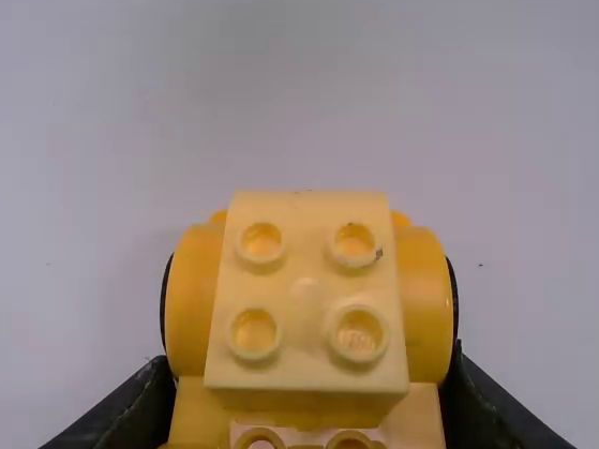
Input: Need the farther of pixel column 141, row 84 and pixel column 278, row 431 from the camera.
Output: Pixel column 141, row 84
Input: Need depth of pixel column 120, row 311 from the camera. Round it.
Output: Roughly 11 cm
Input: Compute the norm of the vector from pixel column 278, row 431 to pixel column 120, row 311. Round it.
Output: Roughly 6 cm
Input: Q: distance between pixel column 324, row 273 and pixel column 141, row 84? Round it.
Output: Roughly 12 cm
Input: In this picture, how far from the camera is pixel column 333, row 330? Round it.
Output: Roughly 7 cm
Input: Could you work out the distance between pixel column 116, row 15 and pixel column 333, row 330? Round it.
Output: Roughly 17 cm
